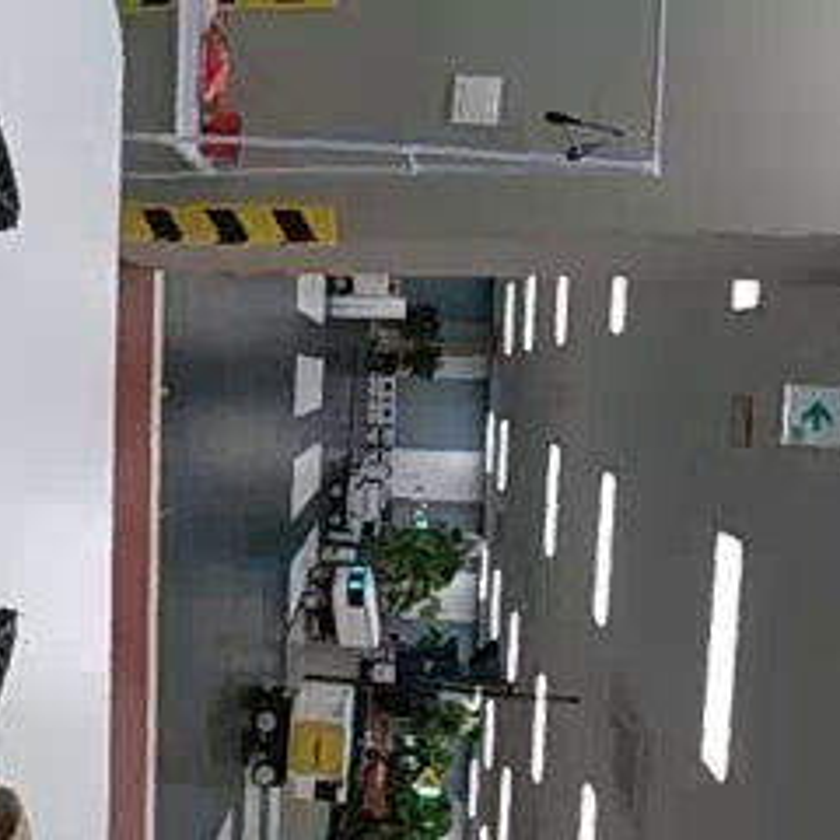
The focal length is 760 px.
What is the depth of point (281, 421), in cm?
621.5
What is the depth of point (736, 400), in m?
3.852
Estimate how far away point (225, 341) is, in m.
4.368
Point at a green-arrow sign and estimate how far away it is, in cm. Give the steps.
Position in the image: (820, 418)
Edge pixels: (817, 386), (817, 446)
Span in pixels = 446 - 386 = 60 px
Actual span ≈ 22.1 cm
Distance = focal length · actual span / span in pixels = 760 · 22.1 / 60 = 279.9 cm
